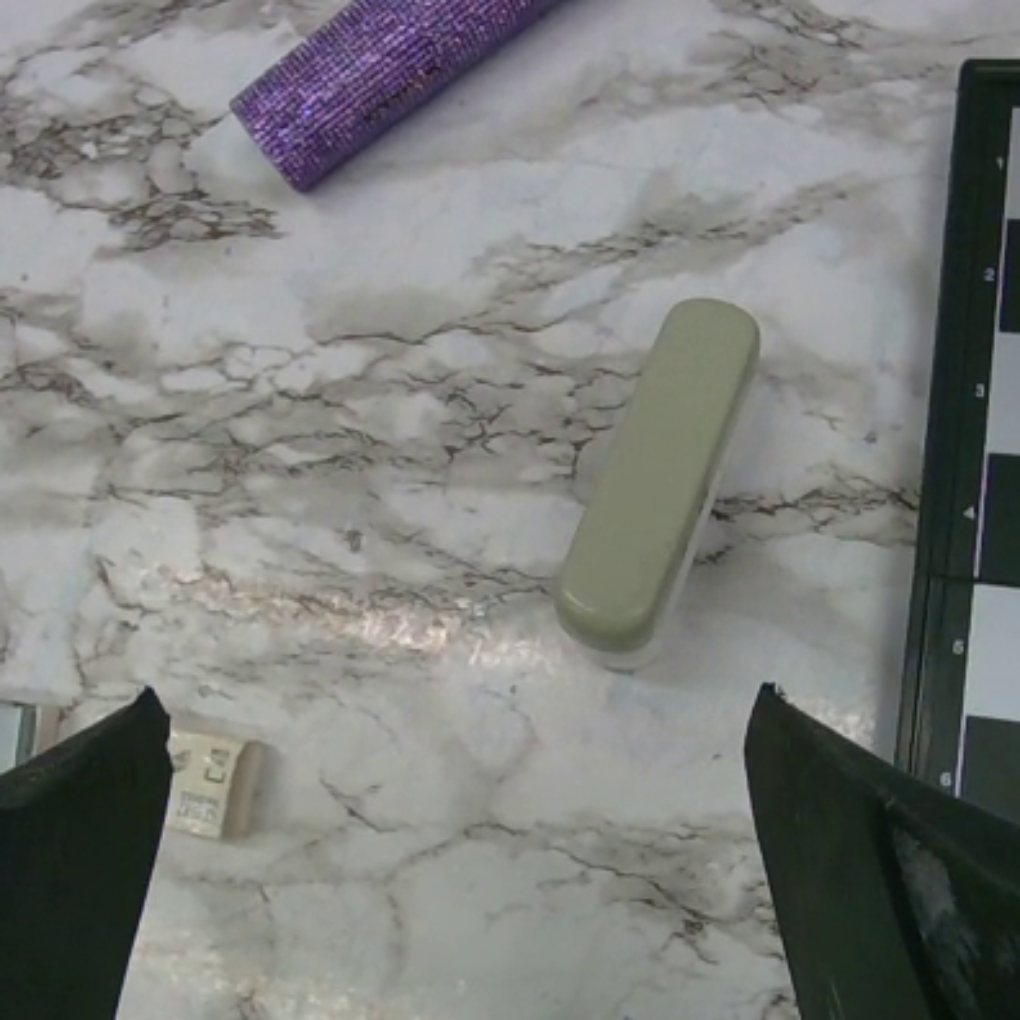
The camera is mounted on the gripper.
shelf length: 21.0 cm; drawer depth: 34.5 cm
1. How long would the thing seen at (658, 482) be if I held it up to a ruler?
~4.1 in.
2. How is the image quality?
The image is evenly lit but slightly soft and grainy, with some glare on the surface.
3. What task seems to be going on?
The open gripper seems to be approaching a long green-lidded case, perhaps to pick it up.
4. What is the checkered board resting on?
A marble-patterned surface
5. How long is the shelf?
The shelf is 21.0 cm long.
